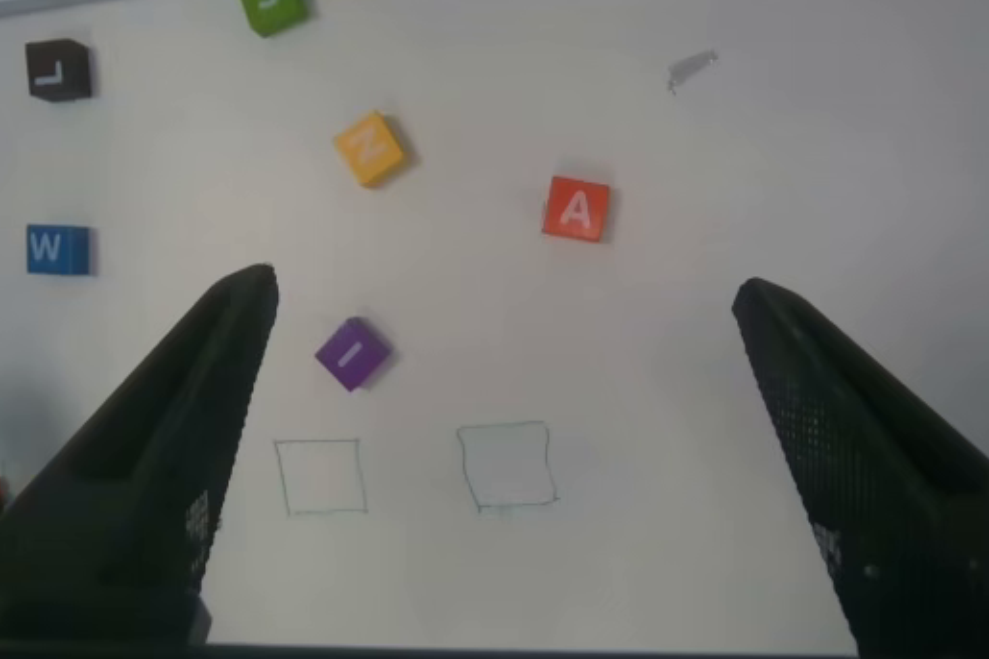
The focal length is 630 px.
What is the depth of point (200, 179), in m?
0.364
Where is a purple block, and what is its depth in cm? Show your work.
Position in the image: (352, 354)
Opposite edges: (333, 373), (373, 332)
Size in the image = √((373 - 333)² + (373 - 332)²) = 57 px
Real size ≈ 3.2 cm
Depth = focal length × real size / size in the image = 630 × 3.2 / 57 = 35.4 cm
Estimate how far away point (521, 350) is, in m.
0.347
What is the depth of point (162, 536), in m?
0.082
